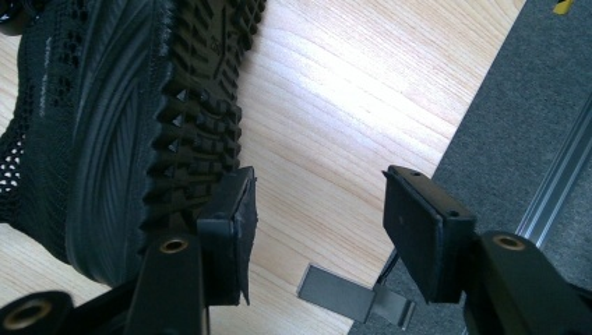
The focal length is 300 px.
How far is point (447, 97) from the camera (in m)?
0.202
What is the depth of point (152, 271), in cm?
6.1
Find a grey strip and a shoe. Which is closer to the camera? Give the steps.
Grey strip: at (573, 157), depth ≈ 85.1 cm
Shoe: at (120, 148), depth ≈ 10.2 cm
Depths: 10.2 < 85.1
Closer: shoe
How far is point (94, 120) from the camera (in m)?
0.106
